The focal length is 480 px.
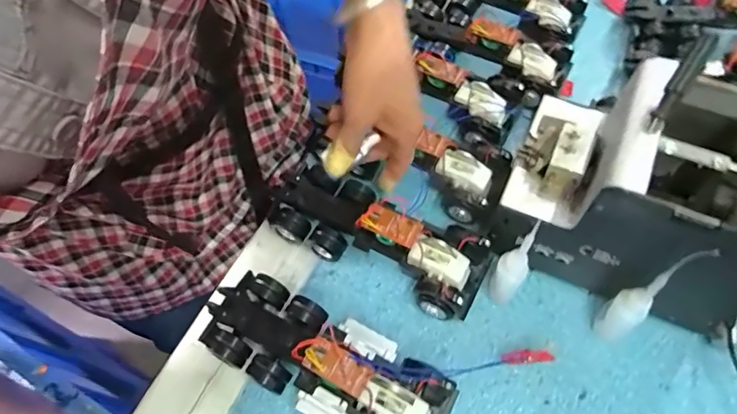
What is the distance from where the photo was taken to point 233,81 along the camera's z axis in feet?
1.44

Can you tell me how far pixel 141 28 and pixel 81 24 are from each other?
2.9 cm

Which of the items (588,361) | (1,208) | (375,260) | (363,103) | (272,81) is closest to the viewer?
(1,208)

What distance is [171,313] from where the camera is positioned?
0.61 m

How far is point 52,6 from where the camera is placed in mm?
188

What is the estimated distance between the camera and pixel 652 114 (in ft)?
1.05

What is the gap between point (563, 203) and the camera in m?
0.37

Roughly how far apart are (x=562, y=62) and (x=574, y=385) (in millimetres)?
327

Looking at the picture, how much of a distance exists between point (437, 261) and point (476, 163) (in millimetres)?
103

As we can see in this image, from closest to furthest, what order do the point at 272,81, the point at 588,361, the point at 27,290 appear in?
the point at 588,361 < the point at 272,81 < the point at 27,290

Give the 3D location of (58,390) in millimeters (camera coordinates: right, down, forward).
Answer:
(-261, 154, 408)

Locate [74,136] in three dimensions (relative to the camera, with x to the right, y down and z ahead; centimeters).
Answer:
(-13.6, -3.3, 22.4)

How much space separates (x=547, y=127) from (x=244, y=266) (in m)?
0.28

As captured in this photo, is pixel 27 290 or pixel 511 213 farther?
pixel 27 290

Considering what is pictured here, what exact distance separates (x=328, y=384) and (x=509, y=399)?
0.14 m

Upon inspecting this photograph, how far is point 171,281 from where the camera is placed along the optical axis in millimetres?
563

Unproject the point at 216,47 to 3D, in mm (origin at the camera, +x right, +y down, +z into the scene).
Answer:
(-130, -137, 415)

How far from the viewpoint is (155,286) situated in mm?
548

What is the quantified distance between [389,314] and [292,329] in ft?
0.28

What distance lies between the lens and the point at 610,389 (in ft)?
1.22

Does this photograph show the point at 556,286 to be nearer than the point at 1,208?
No

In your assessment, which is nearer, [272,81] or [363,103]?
[363,103]

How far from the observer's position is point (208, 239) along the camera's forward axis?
0.53 meters
